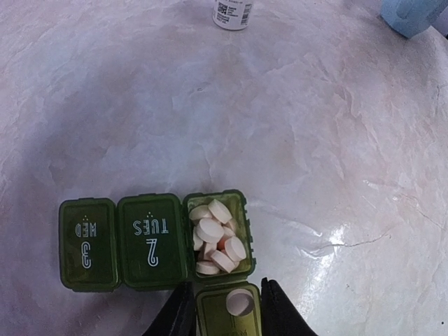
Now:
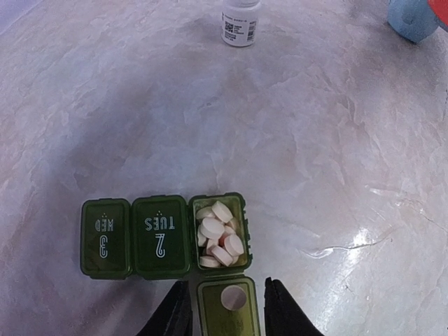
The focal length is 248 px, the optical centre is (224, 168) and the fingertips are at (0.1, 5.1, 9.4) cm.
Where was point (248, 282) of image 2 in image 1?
[252, 289]
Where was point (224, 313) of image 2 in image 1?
[226, 324]
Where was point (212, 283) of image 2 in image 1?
[212, 293]
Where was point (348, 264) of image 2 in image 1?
[349, 263]
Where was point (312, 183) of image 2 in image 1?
[311, 177]
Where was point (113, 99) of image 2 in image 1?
[94, 83]
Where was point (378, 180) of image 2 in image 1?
[376, 175]
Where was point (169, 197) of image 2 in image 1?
[160, 195]
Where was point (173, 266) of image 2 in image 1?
[168, 276]
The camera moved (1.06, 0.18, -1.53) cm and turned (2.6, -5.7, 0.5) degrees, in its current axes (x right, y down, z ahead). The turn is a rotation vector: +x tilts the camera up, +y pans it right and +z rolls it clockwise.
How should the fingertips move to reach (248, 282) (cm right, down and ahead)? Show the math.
Same point in image 1: (252, 289)
Lens distortion: noticeable, but triangulation still works here
With the camera's turn undone = (252, 289) rotated by (-2.6, 5.7, -0.5) degrees = (280, 305)
Shift in x = 280 - 248 = 32 px
Pixels from centre = 280 - 224 = 56 px
Depth = (focal length * move right - pixels from centre * move ahead) / shift = (248 * 1.06 - 56 * (-1.53)) / 32 = (262.88 - (-85.68)) / 32 = 348.56 / 32 = 10.9 cm
Right of the camera ~ 1.1 cm
Down from the camera ~ 5.4 cm
From the fingertips = (right, down, depth) - fingertips = (1.1, 5.4, 10.9) - (0.1, 5.1, 9.4) = (1.0, 0.3, 1.5) cm
If I closed now, would that point be between the fingertips? maybe
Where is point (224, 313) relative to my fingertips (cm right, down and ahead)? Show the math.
Same point in image 1: (226, 324)
Lens distortion: noticeable, but triangulation still works here
With the camera's turn undone = (226, 324) rotated by (-2.6, 5.7, -0.5) degrees = (253, 341)
Shift in x = 253 - 224 = 29 px
Pixels from centre = 253 - 224 = 29 px
Depth = (focal length * move right - pixels from centre * move ahead) / shift = (248 * 1.06 - 29 * (-1.53)) / 29 = (262.88 - (-44.37)) / 29 = 307.25 / 29 = 10.6 cm
Right of the camera ~ 0.0 cm
Down from the camera ~ 7.1 cm
From the fingertips = (right, down, depth) - fingertips = (0.0, 7.1, 10.6) - (0.1, 5.1, 9.4) = (-0.1, 2.0, 1.2) cm
If I closed now, would that point be between the fingertips? no
